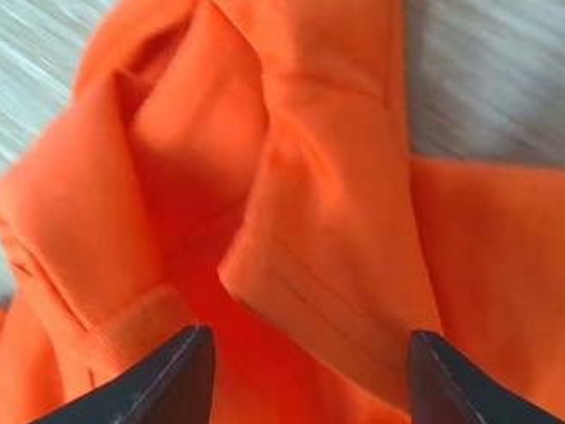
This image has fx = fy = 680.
Input: how far do the fingers have to go forward to get to the orange cloth at pixel 332,229
Tell me briefly.
Output: It's 0.020 m.
Input: Work out how far left or right the orange cloth at pixel 332,229 is from the claw. Tell me briefly.
Output: Maybe 0.006 m to the right.
